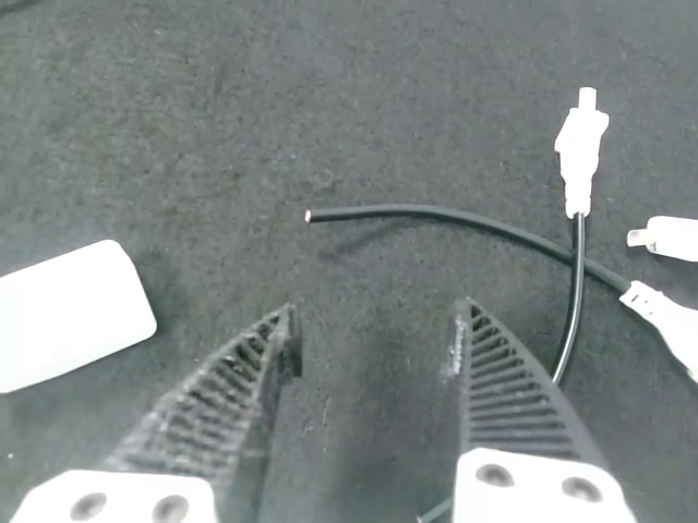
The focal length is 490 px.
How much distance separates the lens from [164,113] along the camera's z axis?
0.196m

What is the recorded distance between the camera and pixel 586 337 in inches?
7.26

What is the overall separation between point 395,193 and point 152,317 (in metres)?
0.100

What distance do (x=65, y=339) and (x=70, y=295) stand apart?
0.013 metres

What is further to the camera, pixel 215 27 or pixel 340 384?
pixel 215 27

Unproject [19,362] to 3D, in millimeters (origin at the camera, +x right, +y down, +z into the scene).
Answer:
(-96, 32, 147)

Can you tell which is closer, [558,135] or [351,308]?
[351,308]

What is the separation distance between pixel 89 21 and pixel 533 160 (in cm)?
19.5

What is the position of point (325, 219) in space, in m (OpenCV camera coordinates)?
(-0.006, -0.013, 0.186)

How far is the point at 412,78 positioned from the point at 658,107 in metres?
0.116

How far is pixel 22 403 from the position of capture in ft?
0.504

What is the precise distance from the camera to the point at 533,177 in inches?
8.15

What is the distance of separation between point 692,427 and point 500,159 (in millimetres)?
122

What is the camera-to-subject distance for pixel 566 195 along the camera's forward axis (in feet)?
0.659

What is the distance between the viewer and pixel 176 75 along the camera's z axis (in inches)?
7.98

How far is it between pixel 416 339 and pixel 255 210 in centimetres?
7.6

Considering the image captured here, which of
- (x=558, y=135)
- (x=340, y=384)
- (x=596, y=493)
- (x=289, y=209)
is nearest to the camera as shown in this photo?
(x=596, y=493)

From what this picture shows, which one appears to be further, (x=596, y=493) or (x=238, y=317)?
(x=238, y=317)

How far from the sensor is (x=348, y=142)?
20.2 cm

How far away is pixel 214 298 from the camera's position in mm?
172

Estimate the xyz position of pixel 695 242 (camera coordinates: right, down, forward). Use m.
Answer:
(0.133, -0.005, 0.188)

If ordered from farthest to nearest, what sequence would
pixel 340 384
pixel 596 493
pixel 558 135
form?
pixel 558 135 > pixel 340 384 > pixel 596 493

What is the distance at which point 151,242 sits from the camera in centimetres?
17.6
